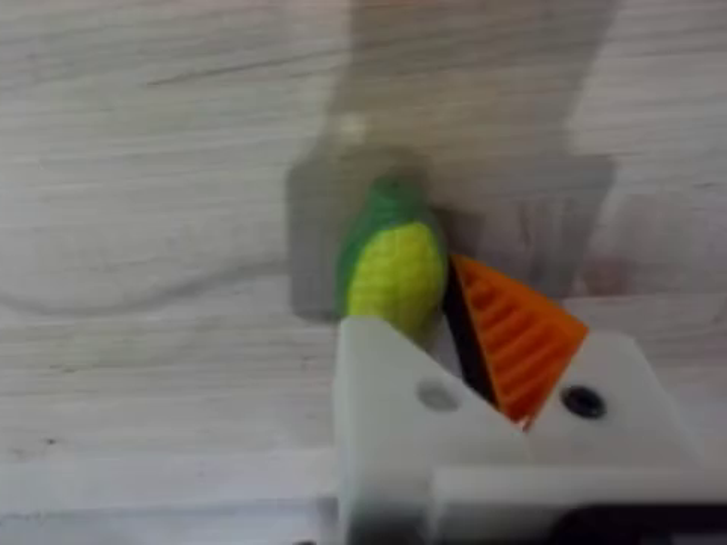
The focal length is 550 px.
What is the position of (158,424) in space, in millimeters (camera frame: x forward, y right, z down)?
(235, -90, 67)

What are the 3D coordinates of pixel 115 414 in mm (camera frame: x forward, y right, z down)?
(229, -107, 61)

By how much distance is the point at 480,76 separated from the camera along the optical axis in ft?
0.563

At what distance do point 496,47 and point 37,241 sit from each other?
164mm

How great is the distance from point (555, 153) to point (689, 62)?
4.4 cm

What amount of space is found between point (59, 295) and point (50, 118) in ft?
0.222

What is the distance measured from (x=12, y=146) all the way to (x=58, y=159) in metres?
0.014

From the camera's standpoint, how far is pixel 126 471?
0.815 ft

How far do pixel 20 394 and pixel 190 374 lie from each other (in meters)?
0.073

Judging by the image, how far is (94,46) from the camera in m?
0.155

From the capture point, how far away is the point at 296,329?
216 millimetres

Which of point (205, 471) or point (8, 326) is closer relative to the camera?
point (8, 326)

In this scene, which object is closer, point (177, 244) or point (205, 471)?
point (177, 244)

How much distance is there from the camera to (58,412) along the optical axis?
0.226 metres

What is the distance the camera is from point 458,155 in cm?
18.4

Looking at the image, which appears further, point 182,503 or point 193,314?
point 182,503

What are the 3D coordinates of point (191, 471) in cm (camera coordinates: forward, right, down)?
(25.2, -8.1, 9.4)

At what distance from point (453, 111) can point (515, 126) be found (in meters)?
0.021

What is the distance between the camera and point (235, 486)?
26.1 cm

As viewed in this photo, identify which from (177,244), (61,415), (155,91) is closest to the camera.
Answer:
(155,91)

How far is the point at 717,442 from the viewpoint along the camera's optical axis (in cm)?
27.2

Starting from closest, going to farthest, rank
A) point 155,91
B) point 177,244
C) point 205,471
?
1. point 155,91
2. point 177,244
3. point 205,471

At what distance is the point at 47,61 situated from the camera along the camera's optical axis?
0.156 metres
